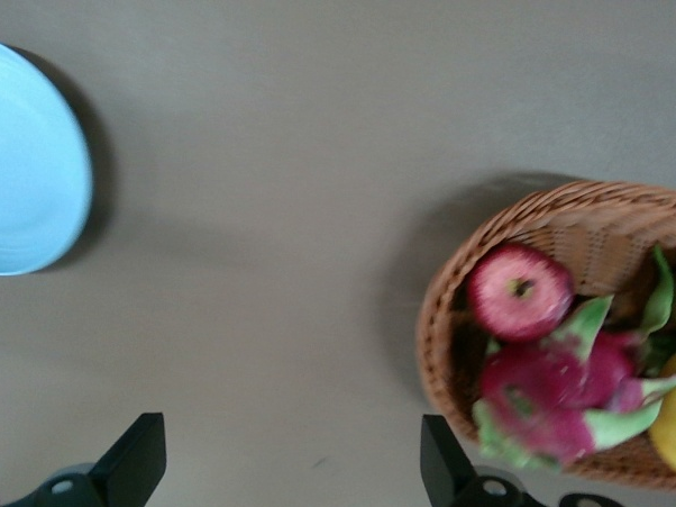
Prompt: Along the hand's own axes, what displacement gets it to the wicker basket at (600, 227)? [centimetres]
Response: right 23.9 centimetres; up 8.4 centimetres; forward 19.8 centimetres

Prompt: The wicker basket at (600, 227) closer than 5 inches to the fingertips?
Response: no

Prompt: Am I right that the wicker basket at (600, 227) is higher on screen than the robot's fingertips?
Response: yes

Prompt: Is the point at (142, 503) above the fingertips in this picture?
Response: no

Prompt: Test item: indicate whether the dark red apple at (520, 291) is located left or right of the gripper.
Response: right

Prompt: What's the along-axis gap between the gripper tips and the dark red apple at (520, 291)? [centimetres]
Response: 14.2 centimetres

